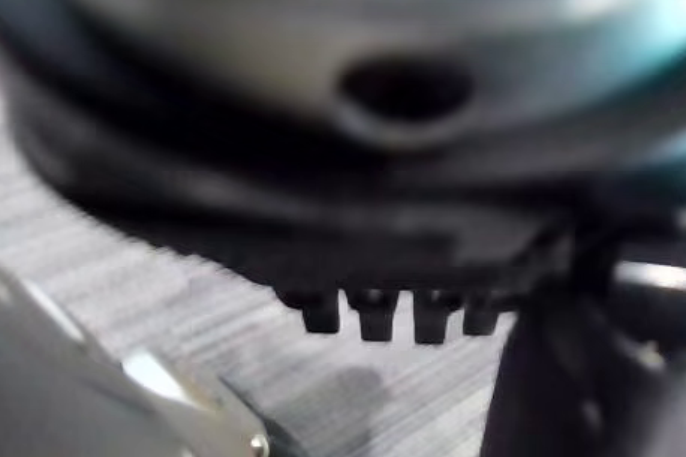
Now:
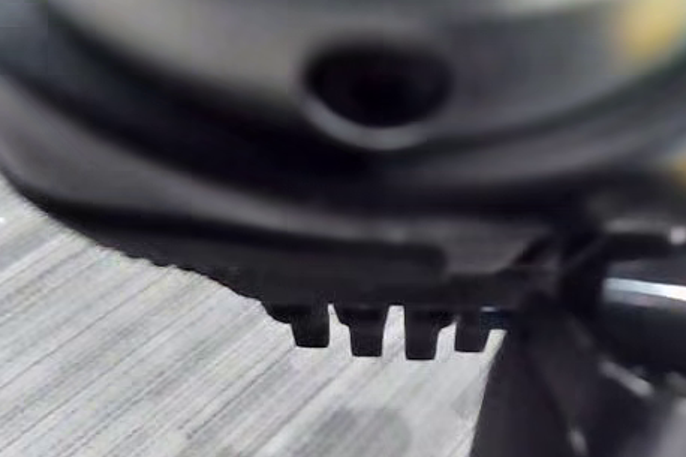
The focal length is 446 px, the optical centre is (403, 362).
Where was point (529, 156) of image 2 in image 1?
moved
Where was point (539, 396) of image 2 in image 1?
on the gripper
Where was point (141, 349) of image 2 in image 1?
hidden
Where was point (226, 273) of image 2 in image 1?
on the gripper
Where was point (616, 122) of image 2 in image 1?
moved
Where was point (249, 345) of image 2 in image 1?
hidden
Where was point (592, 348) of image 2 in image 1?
on the gripper
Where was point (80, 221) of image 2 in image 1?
on the gripper
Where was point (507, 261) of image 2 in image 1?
on the gripper
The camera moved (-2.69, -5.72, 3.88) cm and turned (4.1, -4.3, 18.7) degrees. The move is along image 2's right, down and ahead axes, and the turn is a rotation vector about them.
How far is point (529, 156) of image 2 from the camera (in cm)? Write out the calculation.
Match in image 1: it moved, so can't triangulate
Depth by eye ~ 4.4 cm
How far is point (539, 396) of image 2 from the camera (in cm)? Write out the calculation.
Match in image 1: it moves with the camera, so can't triangulate
Depth by eye ~ 5.5 cm
